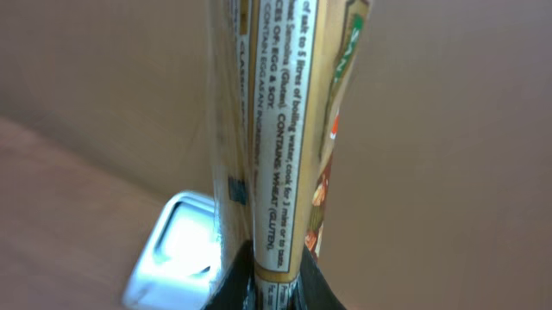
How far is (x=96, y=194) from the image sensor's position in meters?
0.416

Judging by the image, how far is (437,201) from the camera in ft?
1.256

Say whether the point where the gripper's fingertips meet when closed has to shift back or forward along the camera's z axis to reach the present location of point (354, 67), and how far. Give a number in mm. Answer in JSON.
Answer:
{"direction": "forward", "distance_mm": 227}

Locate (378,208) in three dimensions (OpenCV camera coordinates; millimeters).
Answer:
(153, 81, 409)

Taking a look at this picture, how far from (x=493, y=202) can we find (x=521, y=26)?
0.717 feet

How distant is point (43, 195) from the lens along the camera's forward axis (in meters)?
0.381

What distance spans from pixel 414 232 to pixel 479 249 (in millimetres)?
96

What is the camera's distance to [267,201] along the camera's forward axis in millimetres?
61

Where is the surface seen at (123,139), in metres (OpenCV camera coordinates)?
(-0.237, -0.022, 0.442)

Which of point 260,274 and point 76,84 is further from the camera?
point 76,84

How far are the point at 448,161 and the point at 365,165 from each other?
0.102m

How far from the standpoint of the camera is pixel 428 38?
29.3 cm

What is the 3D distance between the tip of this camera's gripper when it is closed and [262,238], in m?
0.034

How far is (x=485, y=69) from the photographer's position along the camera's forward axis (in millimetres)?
296

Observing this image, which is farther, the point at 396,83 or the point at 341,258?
the point at 341,258

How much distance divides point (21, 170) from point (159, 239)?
0.246 meters

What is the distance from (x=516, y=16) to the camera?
10.59 inches

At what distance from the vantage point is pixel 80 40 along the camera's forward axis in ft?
1.228

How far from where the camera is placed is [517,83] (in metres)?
0.296

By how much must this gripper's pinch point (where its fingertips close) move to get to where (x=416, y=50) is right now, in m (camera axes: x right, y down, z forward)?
(0.155, -0.147, 0.206)

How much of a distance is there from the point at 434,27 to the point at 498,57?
0.242ft

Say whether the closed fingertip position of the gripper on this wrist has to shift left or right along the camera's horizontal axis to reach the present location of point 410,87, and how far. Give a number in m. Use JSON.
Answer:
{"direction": "right", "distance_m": 0.157}

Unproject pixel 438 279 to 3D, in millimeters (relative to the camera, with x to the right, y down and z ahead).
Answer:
(268, 204, 449)

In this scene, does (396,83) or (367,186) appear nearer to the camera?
(396,83)

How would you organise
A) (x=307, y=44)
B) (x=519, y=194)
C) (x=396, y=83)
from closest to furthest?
(x=307, y=44), (x=396, y=83), (x=519, y=194)

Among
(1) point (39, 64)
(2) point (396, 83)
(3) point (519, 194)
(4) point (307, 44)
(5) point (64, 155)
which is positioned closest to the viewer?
(4) point (307, 44)

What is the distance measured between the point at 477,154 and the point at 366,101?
153 millimetres
